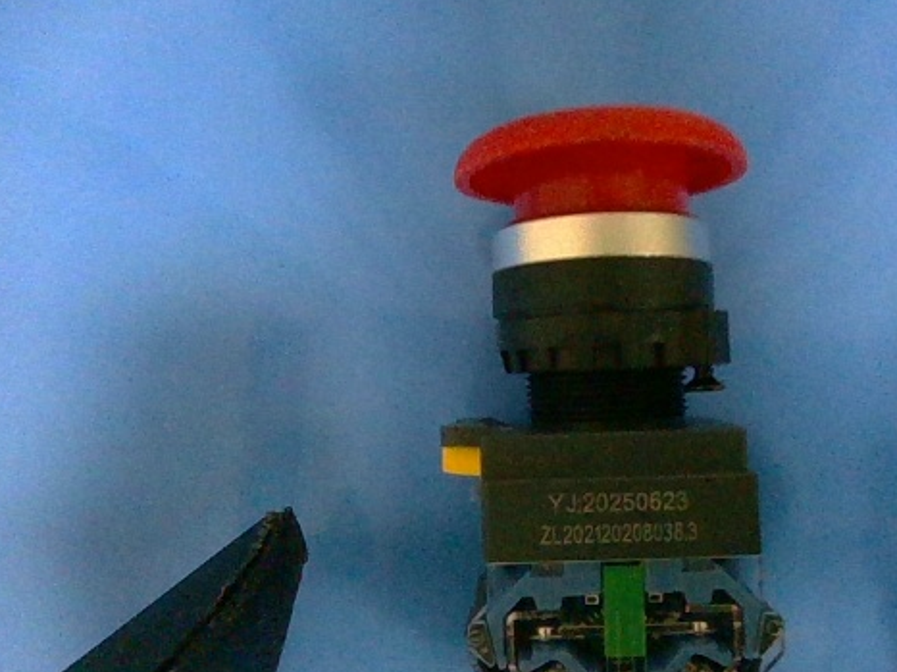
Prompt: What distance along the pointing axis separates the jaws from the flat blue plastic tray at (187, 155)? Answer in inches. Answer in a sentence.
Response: The fingertips would come level with the flat blue plastic tray at (187, 155) after a forward move of 1.7 inches.

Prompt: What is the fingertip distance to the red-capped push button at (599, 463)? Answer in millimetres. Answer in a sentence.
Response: Measured at the fingertips, my distance to the red-capped push button at (599, 463) is 16 millimetres.

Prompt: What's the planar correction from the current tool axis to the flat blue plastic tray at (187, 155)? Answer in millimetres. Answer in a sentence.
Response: The sideways and vertical offset from the gripper's axis to the flat blue plastic tray at (187, 155) is 63 millimetres to the left and 37 millimetres up.

